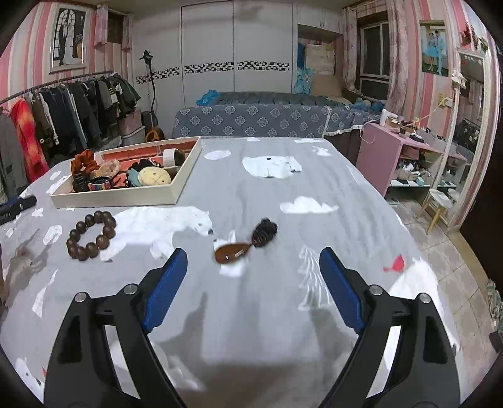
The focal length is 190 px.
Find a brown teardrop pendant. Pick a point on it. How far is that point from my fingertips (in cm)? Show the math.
Where the fingertips would meet: at (252, 253), depth ≈ 12.9 cm
Brown teardrop pendant: at (231, 252), depth ≈ 19.6 cm
Forward = object depth − fingertip depth = 19.6 − 12.9 = 6.7 cm
Right of the fingertips ≈ -2.1 cm
Down from the fingertips ≈ 1.8 cm
Straight-line distance = √(forward² + right² + down²) = √(6.7² + (-2.1)² + 1.8²) = 7.2 cm
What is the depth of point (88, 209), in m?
0.27
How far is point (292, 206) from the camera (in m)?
0.26
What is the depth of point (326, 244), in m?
0.20
